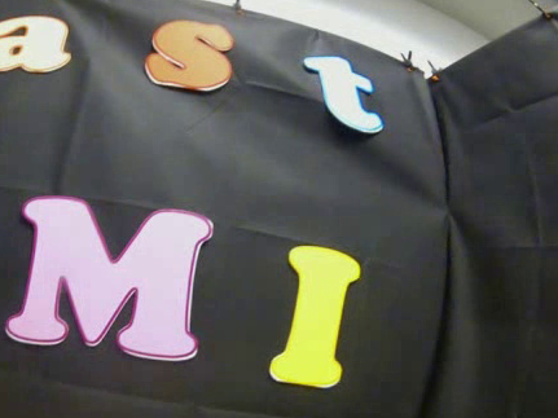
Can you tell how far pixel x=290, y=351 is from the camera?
731 millimeters
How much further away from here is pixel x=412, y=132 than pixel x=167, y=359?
415 millimeters
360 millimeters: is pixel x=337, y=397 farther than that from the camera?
Yes
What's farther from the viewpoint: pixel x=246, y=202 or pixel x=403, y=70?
Pixel x=403, y=70
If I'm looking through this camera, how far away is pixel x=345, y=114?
987 millimeters
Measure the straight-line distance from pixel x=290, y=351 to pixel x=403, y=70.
964 millimeters
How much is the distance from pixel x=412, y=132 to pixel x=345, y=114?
203 millimeters
